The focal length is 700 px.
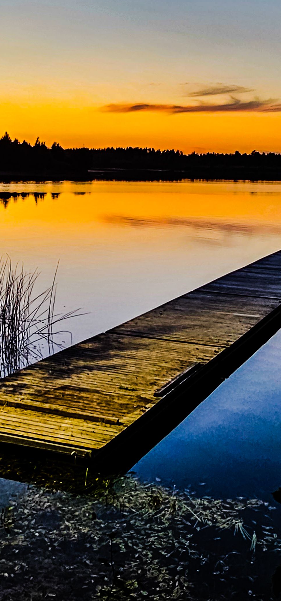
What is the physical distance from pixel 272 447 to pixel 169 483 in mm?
1361

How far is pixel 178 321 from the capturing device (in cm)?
884

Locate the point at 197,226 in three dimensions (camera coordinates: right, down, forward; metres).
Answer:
(2.30, -3.05, 28.52)

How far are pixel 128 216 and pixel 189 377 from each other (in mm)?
24993

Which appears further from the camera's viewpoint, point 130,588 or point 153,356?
point 153,356

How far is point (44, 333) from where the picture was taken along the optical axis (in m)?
9.87

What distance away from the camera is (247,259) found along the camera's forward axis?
65.2ft

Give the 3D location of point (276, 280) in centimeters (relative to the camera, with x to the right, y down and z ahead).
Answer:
(243, -37, 1262)

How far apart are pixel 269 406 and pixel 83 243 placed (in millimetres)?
14500

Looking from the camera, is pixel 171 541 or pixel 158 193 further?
pixel 158 193

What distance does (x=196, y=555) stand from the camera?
3882mm

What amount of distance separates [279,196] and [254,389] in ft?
162

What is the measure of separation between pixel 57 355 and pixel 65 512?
9.80 ft

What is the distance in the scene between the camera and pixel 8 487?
4.59 metres

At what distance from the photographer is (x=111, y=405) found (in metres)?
5.49

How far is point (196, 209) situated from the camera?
3713 centimetres

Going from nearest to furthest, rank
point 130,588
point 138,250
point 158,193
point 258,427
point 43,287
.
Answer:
point 130,588 < point 258,427 < point 43,287 < point 138,250 < point 158,193

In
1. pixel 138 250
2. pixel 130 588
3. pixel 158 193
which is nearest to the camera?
pixel 130 588

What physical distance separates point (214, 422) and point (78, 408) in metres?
1.68

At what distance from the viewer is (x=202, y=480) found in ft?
16.7

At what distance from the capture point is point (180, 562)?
3.81m

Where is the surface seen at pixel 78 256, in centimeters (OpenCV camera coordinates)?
(-166, -119, 1857)

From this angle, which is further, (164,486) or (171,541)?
(164,486)
